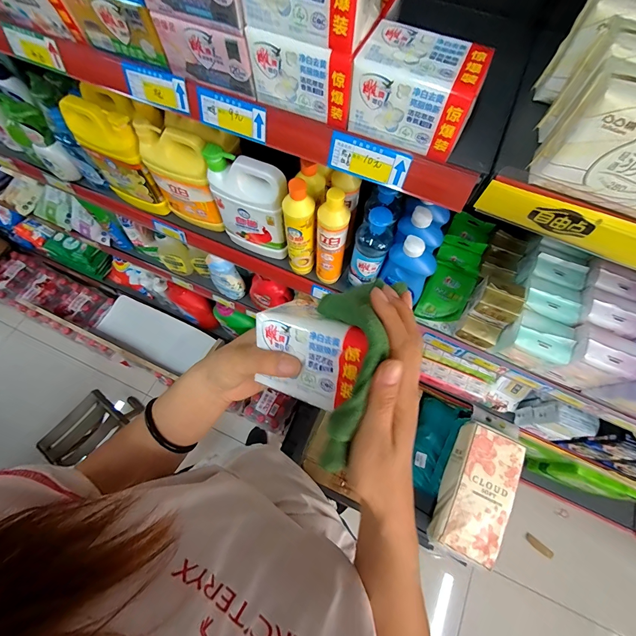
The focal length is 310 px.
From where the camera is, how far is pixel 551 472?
112.0 cm

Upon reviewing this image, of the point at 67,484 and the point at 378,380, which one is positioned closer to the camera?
the point at 378,380

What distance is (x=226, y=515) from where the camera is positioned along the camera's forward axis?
28.7cm

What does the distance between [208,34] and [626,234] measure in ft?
1.439

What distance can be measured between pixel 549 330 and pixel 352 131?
0.461 meters

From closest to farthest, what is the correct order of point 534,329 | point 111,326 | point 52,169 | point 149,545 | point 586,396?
point 149,545
point 534,329
point 586,396
point 52,169
point 111,326

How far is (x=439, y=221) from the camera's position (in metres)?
0.563

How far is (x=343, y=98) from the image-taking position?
0.301 m

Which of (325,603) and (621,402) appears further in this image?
(621,402)

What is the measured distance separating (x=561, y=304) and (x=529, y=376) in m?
0.150

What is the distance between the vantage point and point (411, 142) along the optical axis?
12.21 inches

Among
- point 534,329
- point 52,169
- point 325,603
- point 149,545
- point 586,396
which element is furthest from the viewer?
point 52,169

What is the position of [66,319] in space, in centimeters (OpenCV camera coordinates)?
(-105.9, 0.5, 132.0)

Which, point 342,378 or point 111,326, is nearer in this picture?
point 342,378

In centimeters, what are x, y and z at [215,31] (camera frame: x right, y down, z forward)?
(-9.7, -27.0, 29.6)

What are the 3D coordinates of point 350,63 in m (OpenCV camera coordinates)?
(0.028, -0.222, 0.274)

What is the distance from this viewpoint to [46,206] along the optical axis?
3.557 ft

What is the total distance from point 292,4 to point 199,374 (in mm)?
332

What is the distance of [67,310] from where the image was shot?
4.368ft

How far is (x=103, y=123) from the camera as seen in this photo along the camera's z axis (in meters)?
0.552

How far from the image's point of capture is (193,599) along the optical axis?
0.207m

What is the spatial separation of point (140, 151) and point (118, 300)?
38.28 inches

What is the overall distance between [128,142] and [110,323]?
1.011 meters
